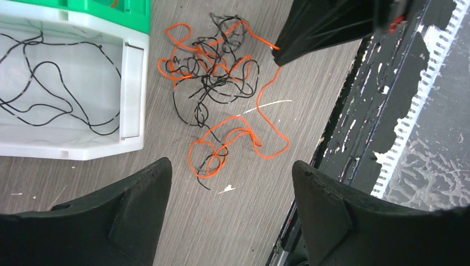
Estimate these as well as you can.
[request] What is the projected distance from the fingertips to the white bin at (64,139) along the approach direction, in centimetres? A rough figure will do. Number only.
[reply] 6
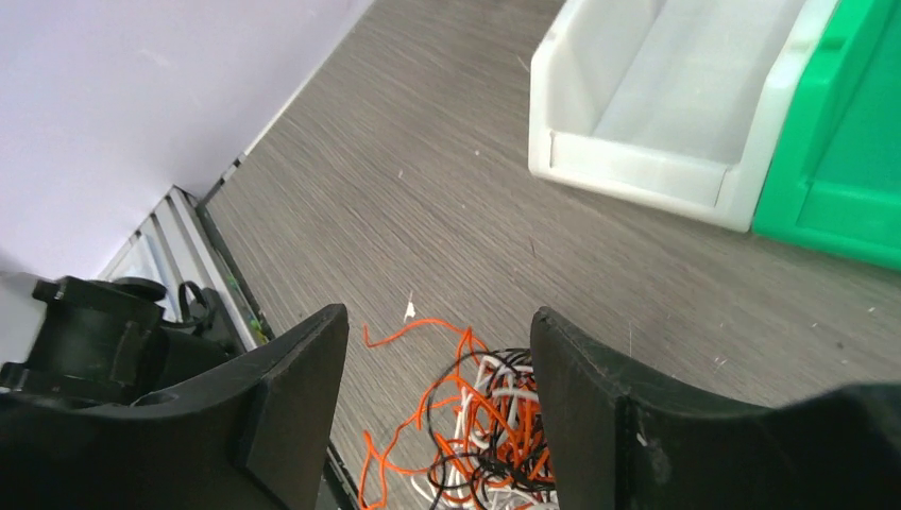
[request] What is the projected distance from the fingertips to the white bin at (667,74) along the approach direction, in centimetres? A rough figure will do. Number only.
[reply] 19
